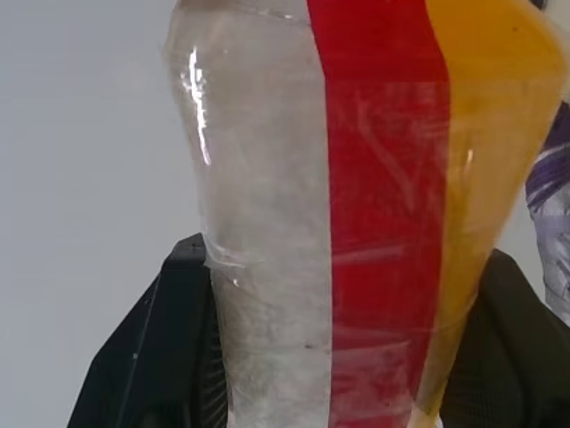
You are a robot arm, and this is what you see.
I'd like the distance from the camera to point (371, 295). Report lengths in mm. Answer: Around 66 millimetres.
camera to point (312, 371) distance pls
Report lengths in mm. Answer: Point (312, 371) sits about 74 millimetres away.
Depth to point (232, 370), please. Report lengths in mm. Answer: The camera is 79 millimetres from point (232, 370).
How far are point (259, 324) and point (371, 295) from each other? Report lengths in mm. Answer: roughly 16 millimetres
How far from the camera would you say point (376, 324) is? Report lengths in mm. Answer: I'd estimate 69 millimetres.
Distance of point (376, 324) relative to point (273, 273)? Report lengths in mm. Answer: About 14 millimetres apart.
